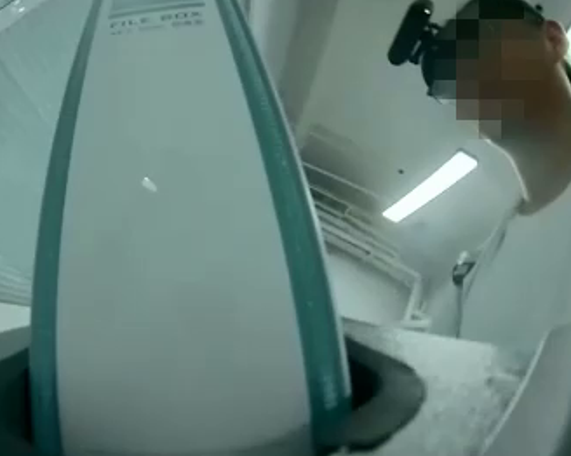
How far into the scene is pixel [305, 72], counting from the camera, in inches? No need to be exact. ~90 inches
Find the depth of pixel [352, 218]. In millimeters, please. ~3628 millimeters
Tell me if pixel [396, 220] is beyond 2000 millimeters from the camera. yes
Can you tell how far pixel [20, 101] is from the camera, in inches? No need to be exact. ~11 inches
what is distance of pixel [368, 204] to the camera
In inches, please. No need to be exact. ~142 inches
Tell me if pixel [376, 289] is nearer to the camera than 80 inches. no
